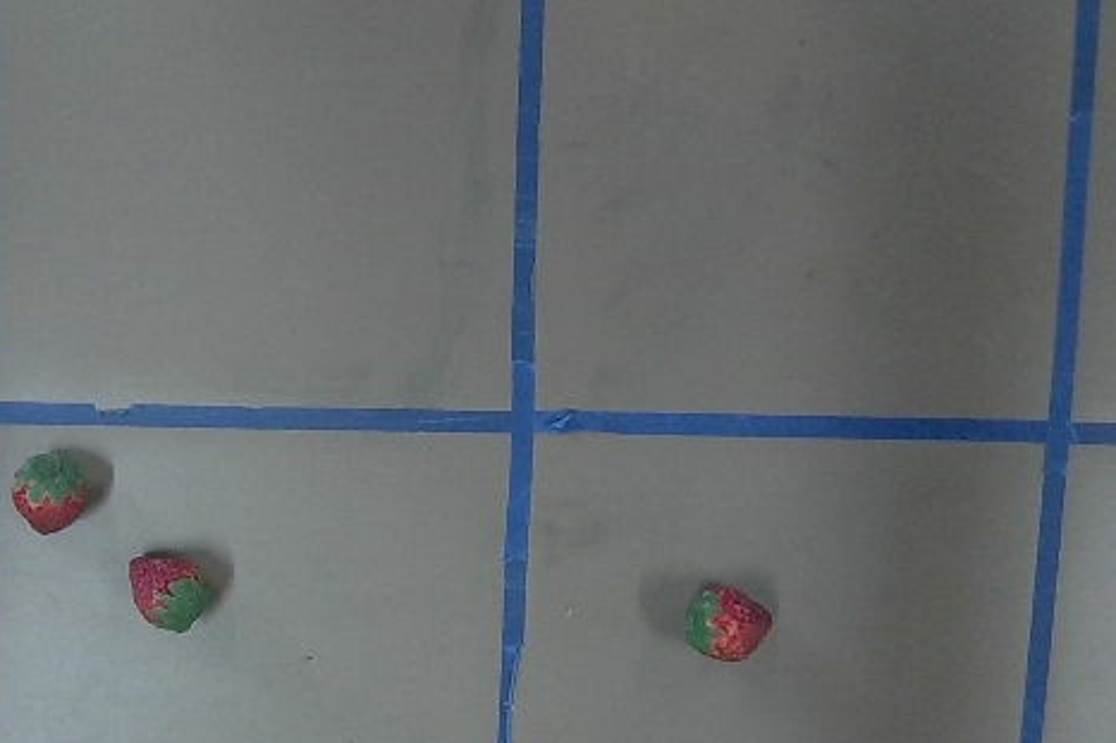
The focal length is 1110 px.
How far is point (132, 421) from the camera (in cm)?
49.1
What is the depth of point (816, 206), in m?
0.477
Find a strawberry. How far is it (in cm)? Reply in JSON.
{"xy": [48, 481], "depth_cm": 46.7}
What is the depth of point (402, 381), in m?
0.487
